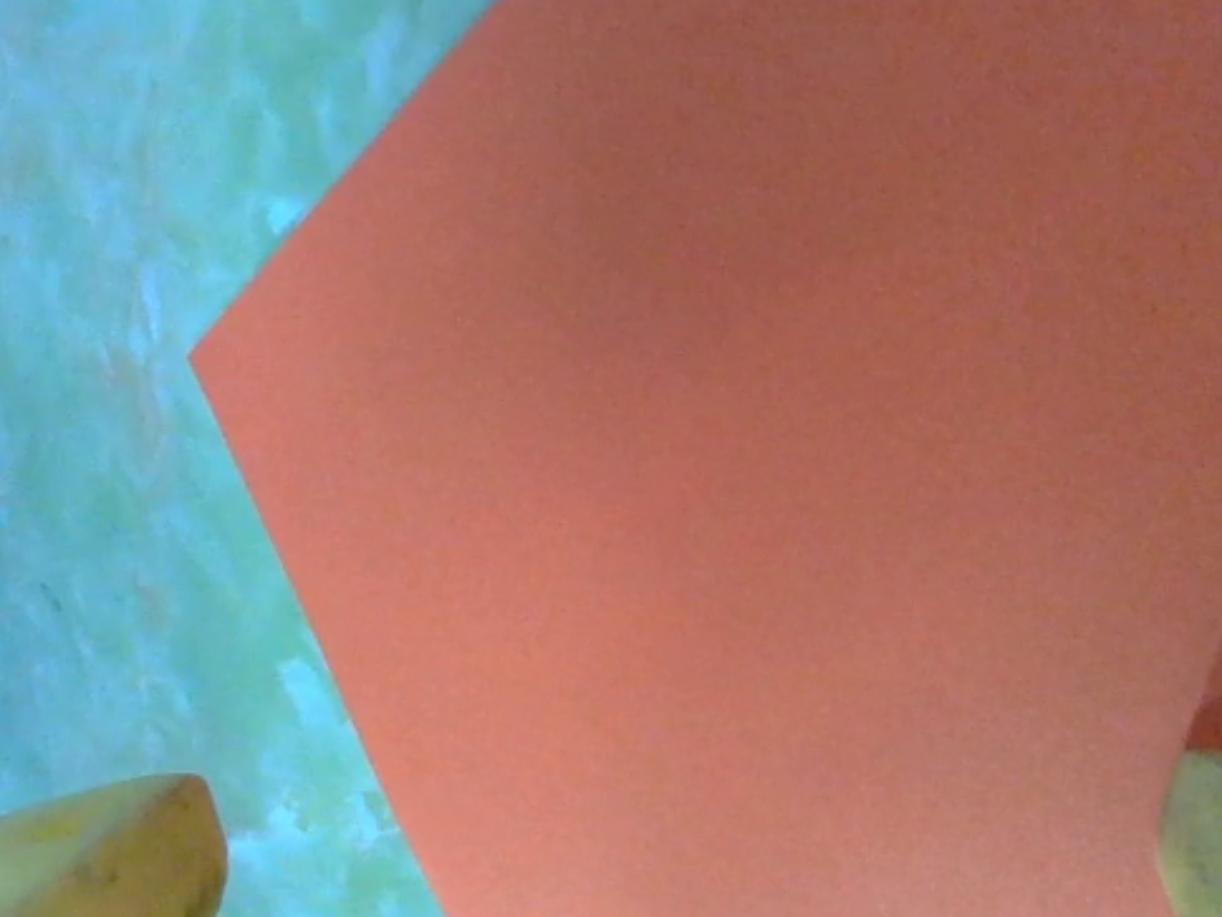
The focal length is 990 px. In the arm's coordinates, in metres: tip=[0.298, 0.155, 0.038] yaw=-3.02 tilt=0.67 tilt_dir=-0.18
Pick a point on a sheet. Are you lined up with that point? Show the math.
Sheet: pixel (819, 453)
Spot straight below the gripper: (832, 693)
Gap right in the picture ≈ -0.002 m
Gap up in the picture ≈ 0.028 m
Picture right, in the arm's axes = (cos(yaw), sin(yaw)) = (cos(-3.02), sin(-3.02)) = (-0.993, -0.121)
Picture up, in the arm's axes = (-sin(yaw), cos(yaw)) = (0.121, -0.993)
Move = gap right * picture right + gap up * picture up = -0.002 * (-0.993, -0.121) + 0.028 * (0.121, -0.993) = (0.005, -0.028) m
Target = tip + move = (0.298, 0.155) + (0.005, -0.028) = (0.303, 0.127) m
Length of the move = sqrt(0.005^2 + (-0.028)^2) = 0.028 m
Lined up (within 0.02 m)? 0.028 >= 0.02, so no
